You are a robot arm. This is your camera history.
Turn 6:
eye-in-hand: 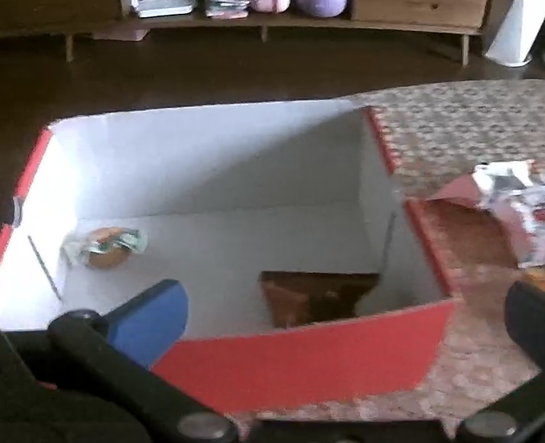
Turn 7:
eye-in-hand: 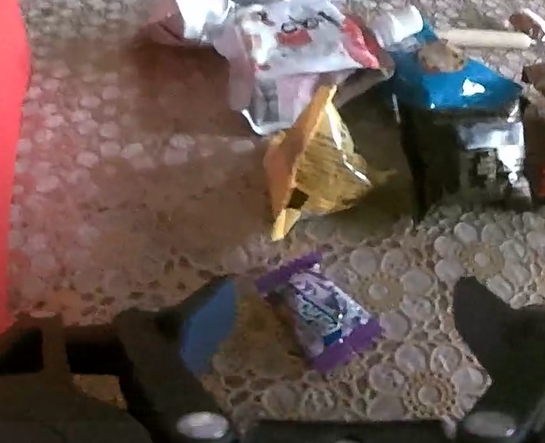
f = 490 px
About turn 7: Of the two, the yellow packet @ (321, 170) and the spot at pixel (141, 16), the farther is the spot at pixel (141, 16).
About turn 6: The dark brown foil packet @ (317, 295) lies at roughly 12.8 inches from the camera.
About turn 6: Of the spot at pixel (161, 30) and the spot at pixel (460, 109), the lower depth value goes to the spot at pixel (460, 109).
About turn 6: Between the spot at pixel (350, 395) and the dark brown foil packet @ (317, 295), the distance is 2.9 inches.
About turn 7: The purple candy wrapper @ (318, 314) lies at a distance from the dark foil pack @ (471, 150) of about 3.8 inches.
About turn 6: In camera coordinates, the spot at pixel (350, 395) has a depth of 12.5 inches.
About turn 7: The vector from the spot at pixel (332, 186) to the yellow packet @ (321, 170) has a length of 0.4 inches.
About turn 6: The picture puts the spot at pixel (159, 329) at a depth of 5.3 inches.
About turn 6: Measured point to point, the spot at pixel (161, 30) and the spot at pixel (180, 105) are 24.1 inches apart.
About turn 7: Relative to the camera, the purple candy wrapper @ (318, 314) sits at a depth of 6.7 inches.
